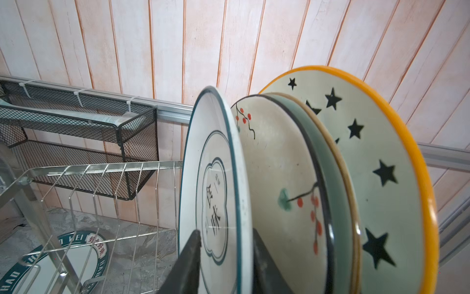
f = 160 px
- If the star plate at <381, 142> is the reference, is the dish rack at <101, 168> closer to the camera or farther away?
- farther
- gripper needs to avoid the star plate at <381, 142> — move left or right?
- left
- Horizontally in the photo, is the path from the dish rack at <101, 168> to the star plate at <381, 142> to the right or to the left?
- right
